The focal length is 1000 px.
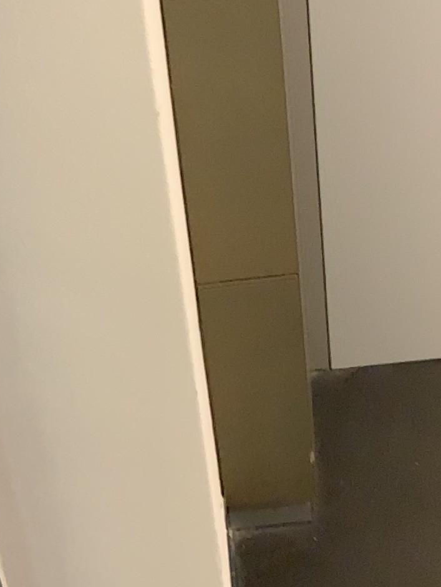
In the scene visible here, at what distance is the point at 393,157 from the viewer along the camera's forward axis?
2.16m

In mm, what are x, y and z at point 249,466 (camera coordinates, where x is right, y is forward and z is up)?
(55, 1948, -329)

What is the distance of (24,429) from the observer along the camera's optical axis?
140cm

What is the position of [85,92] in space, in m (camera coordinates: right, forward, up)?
(-0.16, 1.15, 0.23)

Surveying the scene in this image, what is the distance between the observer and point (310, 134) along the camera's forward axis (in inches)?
81.7

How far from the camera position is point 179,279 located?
1309 mm

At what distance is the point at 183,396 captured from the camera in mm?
1405

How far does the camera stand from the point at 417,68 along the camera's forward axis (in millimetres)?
2054

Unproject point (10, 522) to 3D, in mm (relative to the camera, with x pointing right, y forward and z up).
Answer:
(-305, 1492, -332)

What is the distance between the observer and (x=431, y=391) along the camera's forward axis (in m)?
2.33

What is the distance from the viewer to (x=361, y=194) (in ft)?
7.26

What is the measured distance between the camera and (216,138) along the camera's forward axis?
5.15 feet
